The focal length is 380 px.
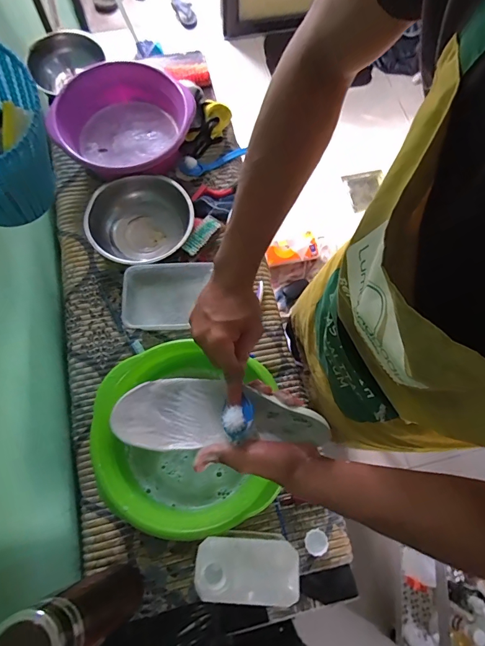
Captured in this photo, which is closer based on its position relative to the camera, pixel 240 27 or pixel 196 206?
pixel 196 206

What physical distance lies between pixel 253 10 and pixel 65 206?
1905 mm

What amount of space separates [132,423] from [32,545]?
236mm

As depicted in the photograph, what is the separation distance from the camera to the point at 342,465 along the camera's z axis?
0.422 meters

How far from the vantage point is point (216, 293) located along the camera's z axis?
454mm

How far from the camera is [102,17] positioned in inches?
82.16

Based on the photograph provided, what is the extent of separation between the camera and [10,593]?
1.420ft

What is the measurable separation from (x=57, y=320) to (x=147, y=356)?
0.916ft

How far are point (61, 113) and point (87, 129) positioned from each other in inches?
2.32

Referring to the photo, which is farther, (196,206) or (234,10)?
(234,10)

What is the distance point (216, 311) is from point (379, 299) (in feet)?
0.660

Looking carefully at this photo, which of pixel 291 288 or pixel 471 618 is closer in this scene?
pixel 471 618

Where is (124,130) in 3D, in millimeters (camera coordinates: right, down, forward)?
(-260, -425, 831)

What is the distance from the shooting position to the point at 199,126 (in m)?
0.815

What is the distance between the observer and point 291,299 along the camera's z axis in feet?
5.152

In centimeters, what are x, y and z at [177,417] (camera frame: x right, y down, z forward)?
(-8.0, 11.6, 46.1)

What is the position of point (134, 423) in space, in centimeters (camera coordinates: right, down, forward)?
(-12.6, 11.8, 44.1)

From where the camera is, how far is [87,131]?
0.833 metres

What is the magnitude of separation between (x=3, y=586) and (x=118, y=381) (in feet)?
0.868

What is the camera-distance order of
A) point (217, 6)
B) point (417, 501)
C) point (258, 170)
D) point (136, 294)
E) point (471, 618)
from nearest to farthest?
point (417, 501) < point (258, 170) < point (136, 294) < point (471, 618) < point (217, 6)

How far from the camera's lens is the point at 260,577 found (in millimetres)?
443

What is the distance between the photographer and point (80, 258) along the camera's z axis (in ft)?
2.475

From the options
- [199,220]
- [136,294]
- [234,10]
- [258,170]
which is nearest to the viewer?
[258,170]
